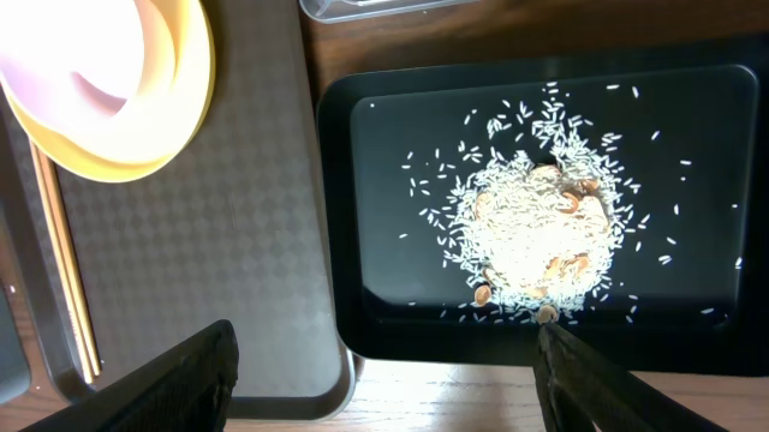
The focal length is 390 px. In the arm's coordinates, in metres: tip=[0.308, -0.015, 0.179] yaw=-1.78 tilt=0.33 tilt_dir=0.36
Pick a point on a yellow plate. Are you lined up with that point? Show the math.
Yellow plate: pixel (113, 169)
Spot straight below the gripper: (430, 223)
Gap right in the image ≈ -0.252 m
Gap up in the image ≈ 0.036 m
Image right, in the arm's axes = (cos(yaw), sin(yaw)) = (cos(-1.78), sin(-1.78)) = (-0.208, -0.978)
Image up, in the arm's axes = (-sin(yaw), cos(yaw)) = (0.978, -0.208)
Move = gap right · image right + gap up · image up = -0.252 · (-0.208, -0.978) + 0.036 · (0.978, -0.208) = (0.088, 0.239) m
Goal = tip + move = (0.308, -0.015) + (0.088, 0.239) = (0.396, 0.224) m
Distance to move = √(0.088² + 0.239²) = 0.255 m
Lined up (within 0.02 m)? 0.255 ≥ 0.02, so no
